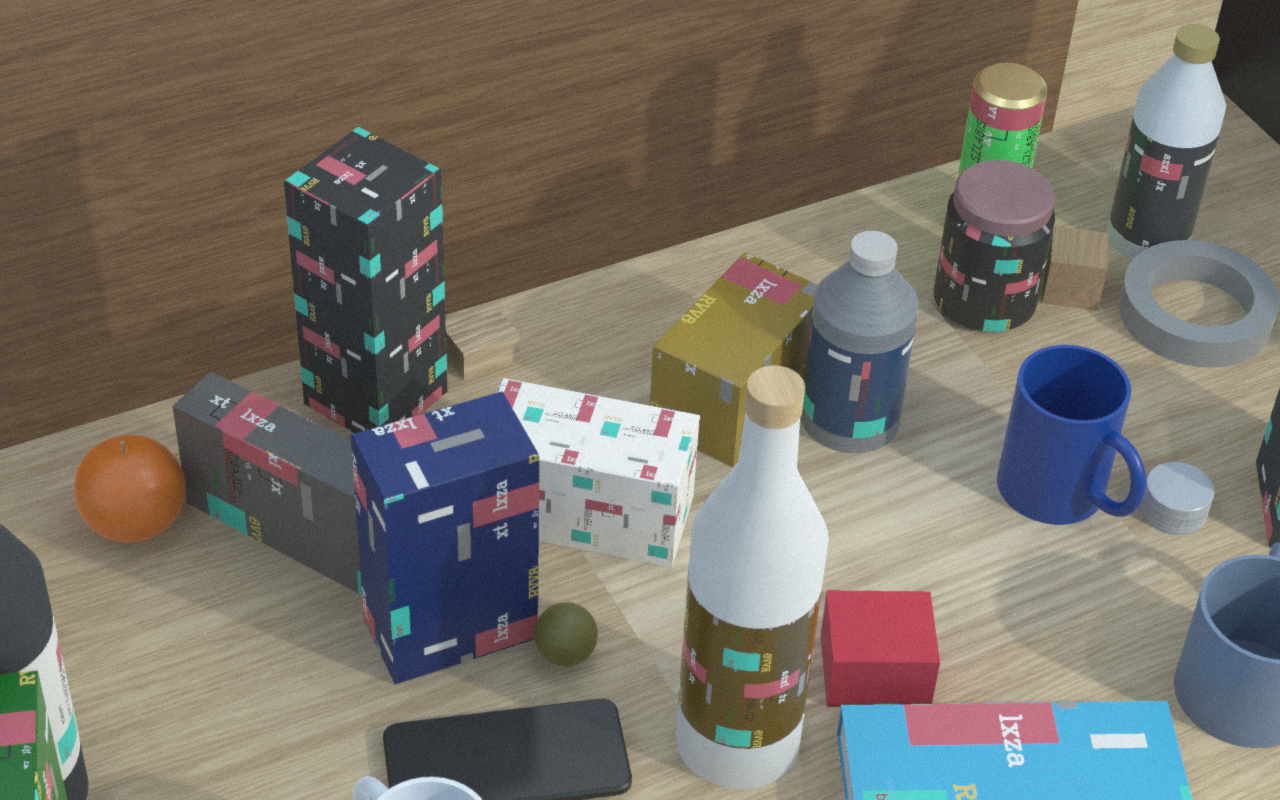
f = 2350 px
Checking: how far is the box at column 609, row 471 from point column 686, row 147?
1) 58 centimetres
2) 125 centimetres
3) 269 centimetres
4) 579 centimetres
1) 58 centimetres
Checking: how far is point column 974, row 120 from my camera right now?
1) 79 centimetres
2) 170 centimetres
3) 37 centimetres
2) 170 centimetres
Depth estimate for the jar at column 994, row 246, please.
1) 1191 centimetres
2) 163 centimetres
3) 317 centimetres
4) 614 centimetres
2) 163 centimetres
